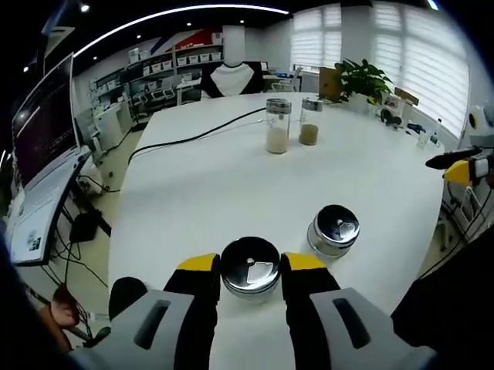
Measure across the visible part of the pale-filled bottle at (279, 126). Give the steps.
Physical size ≈ 4.7 cm
Edge pixels: (267, 126), (289, 126)
Apparent size = 289 - 267 = 22 px
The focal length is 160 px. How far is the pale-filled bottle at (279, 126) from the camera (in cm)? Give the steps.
Distance from the camera = focal length · physical size / apparent size = 160 · 4.7 / 22 = 34.2 cm
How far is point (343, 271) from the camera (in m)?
0.161
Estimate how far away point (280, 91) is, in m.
2.276
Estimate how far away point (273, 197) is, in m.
0.266
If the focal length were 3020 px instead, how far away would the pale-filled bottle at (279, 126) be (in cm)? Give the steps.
Distance from the camera = focal length · physical size / apparent size = 3020 · 4.7 / 22 = 645.2 cm
